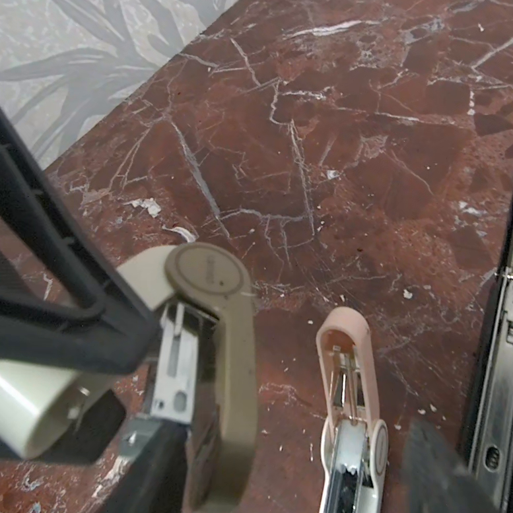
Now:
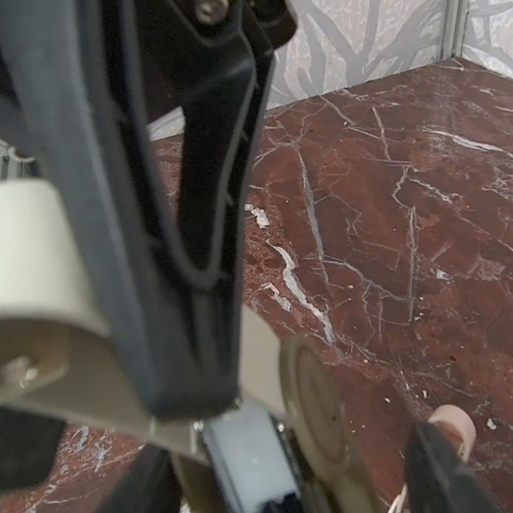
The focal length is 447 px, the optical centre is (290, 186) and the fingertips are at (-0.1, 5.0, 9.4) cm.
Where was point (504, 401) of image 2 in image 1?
[414, 265]
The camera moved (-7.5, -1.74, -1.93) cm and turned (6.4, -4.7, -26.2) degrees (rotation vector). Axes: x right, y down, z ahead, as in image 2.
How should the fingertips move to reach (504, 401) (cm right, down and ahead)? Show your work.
Same point in image 1: (414, 265)
Lens distortion: small
Without the rotation = (414, 265) rotated by (-6.4, 4.7, 26.2) degrees = (396, 377)
Parallax in x = 396 - 504 = -108 px
Pixels from centre = 396 - 290 = 106 px
Depth = (focal length · move right - pixels from centre · move ahead) / parallax = (447 · (-7.5) - 106 · (-1.93)) / (-108) = (-3352.5 - (-204.58)) / (-108) = -3147.92 / (-108) = 29.1 cm
Right of the camera ≈ 14.0 cm
Down from the camera ≈ 13.1 cm
Offset = (right, down, depth) - fingertips = (14.0, 13.1, 29.1) - (-0.1, 5.0, 9.4) = (14.1, 8.1, 19.7) cm
Between the fingers? no
